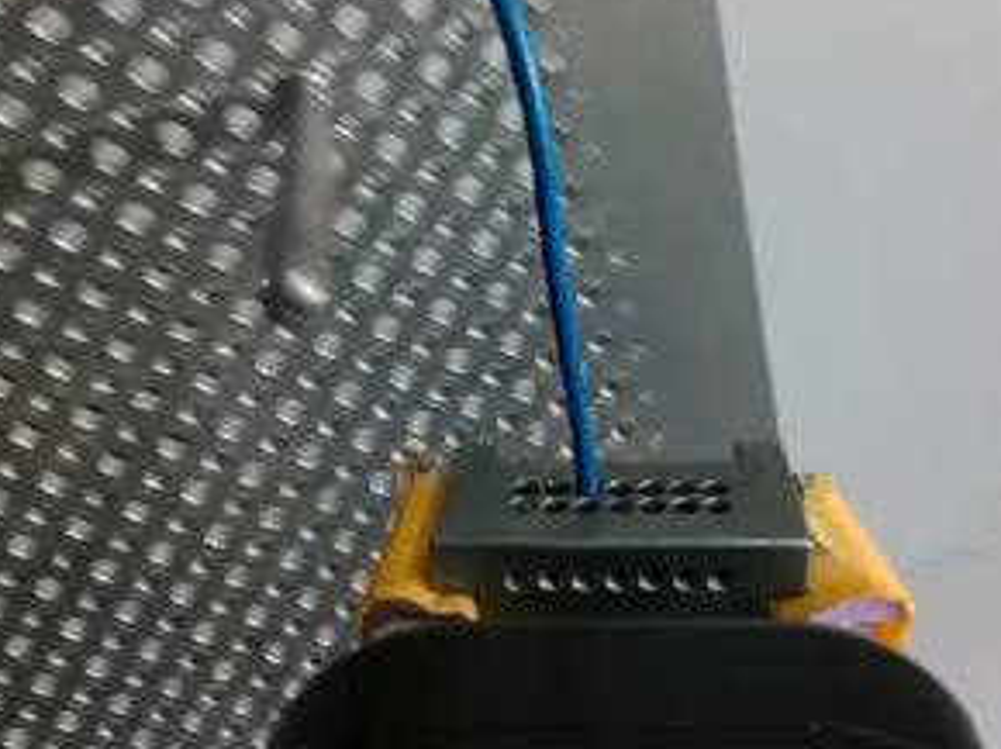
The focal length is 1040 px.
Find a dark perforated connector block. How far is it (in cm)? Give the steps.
Position in the image: (685, 547)
Opposite edges: (440, 531), (805, 531)
Span in the image = 805 - 440 = 365 px
Real span ≈ 4.0 cm
Depth = focal length × real span / span in the image = 1040 × 4.0 / 365 = 11.4 cm
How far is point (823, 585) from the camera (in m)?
0.115
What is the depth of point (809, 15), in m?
1.011
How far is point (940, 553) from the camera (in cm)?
139.5
